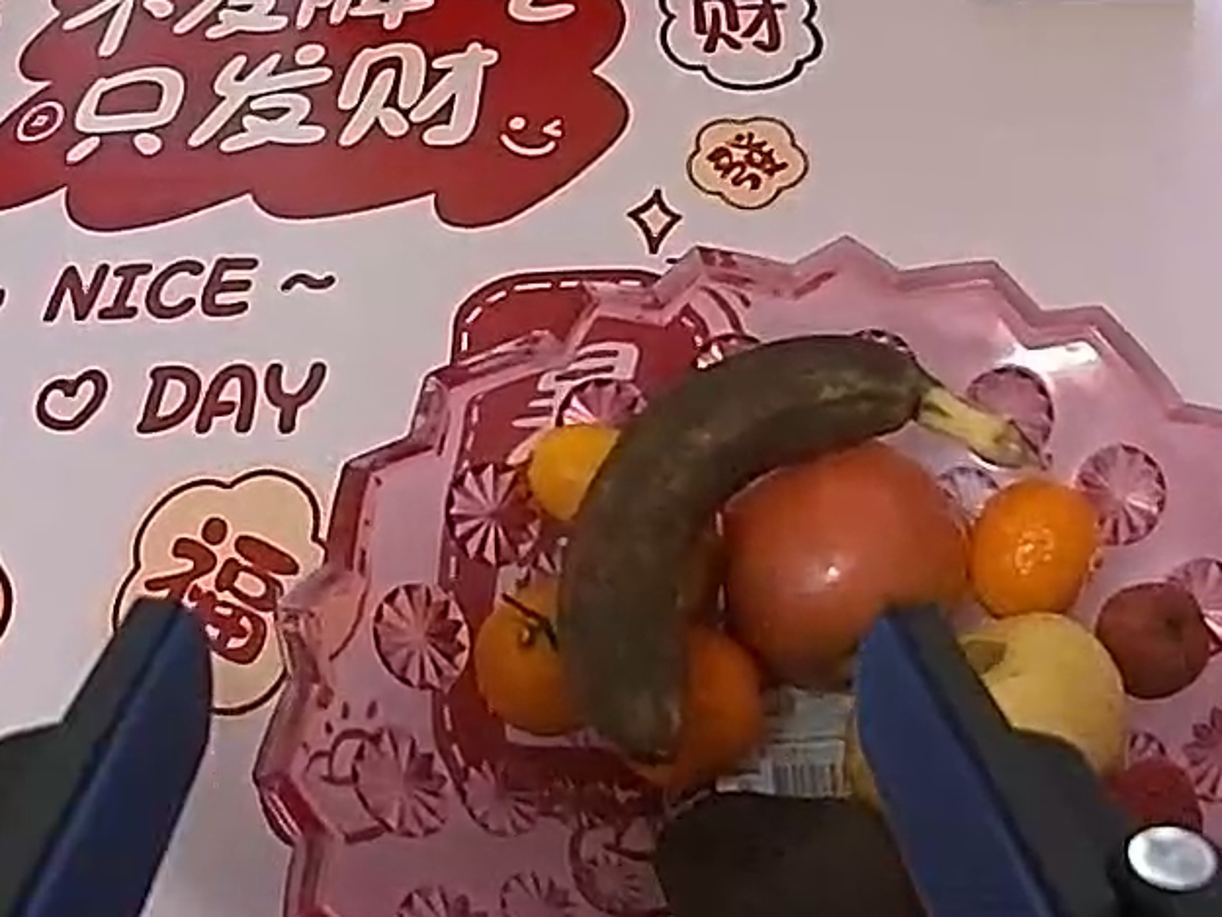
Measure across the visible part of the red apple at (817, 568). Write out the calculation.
Real size ≈ 6.7 cm
Edge pixels: (731, 629), (938, 484)
Size in the image = √((938 - 731)² + (629 - 484)²) = 253 px
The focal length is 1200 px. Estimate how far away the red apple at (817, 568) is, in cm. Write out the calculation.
Distance from the camera = focal length × real size / size in the image = 1200 × 6.7 / 253 = 31.8 cm
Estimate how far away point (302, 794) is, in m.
0.256
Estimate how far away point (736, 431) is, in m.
0.295
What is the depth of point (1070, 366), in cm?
32.6
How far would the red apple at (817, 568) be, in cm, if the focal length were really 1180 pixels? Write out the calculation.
Distance from the camera = focal length × real size / size in the image = 1180 × 6.7 / 253 = 31.2 cm
